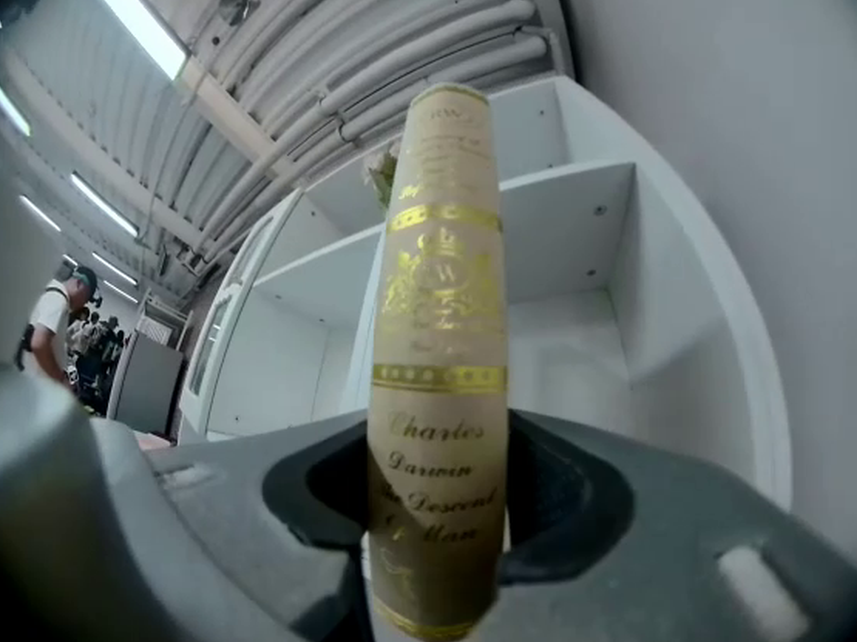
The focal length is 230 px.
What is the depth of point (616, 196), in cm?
22.1
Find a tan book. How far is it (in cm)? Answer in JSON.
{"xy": [436, 358], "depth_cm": 7.0}
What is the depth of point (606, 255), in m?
0.30
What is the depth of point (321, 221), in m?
0.66
